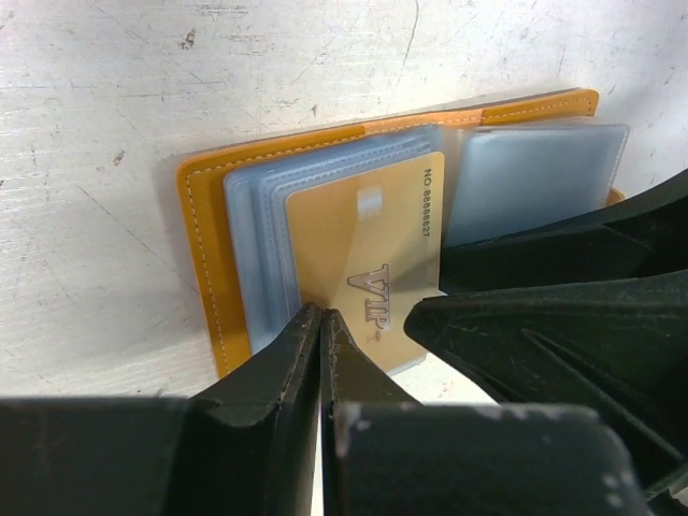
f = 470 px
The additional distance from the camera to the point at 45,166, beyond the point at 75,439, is 7.9cm.
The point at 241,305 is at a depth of 15.2cm.
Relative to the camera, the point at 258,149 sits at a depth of 13.2cm.
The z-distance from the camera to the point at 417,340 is 15.1cm.
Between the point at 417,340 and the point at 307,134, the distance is 7.3cm.
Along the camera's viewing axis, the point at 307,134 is 13.7cm out.
